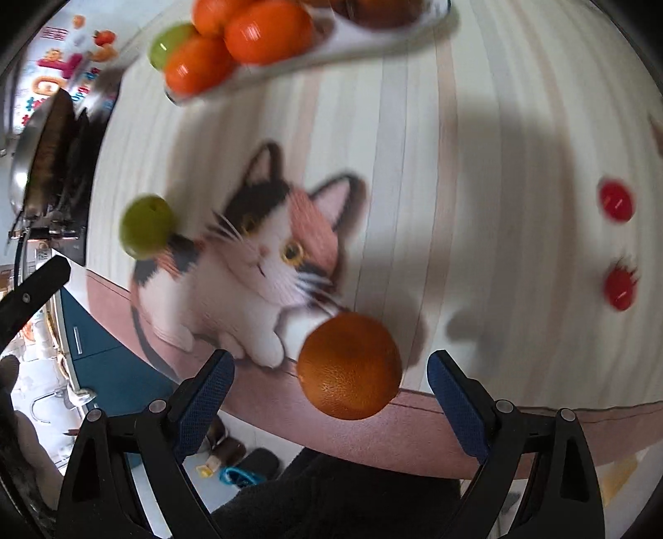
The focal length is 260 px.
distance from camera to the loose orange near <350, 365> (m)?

0.111 m

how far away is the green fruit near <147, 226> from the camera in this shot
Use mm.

170 mm

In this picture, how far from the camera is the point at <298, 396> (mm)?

179 mm

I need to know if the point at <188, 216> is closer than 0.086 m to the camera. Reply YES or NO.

NO

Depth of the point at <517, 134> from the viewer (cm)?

10.8 cm

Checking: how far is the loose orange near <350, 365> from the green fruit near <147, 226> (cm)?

18.9 cm

